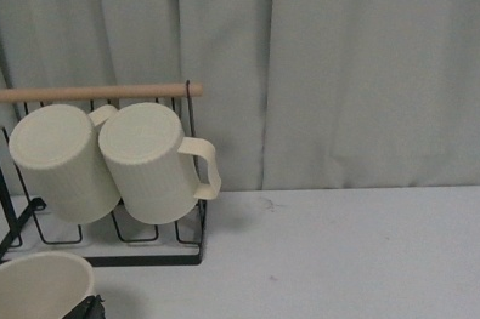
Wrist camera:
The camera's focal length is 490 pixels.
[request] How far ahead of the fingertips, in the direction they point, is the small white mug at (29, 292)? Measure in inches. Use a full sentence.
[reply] The axial distance from the jaws to the small white mug at (29, 292) is 9.1 inches.
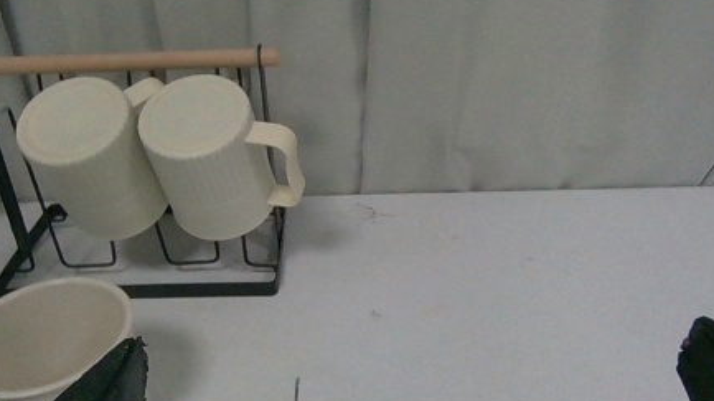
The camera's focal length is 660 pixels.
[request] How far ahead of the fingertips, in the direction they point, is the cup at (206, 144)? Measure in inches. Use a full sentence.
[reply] The axial distance from the jaws to the cup at (206, 144) is 11.8 inches.
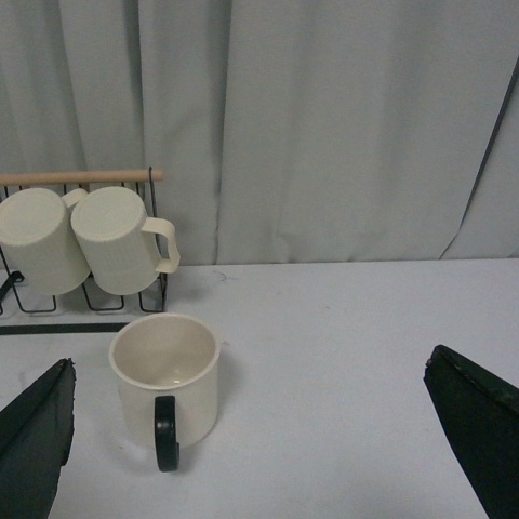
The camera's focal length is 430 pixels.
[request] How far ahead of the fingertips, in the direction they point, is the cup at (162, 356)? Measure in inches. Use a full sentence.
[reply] The axial distance from the jaws to the cup at (162, 356) is 9.8 inches.
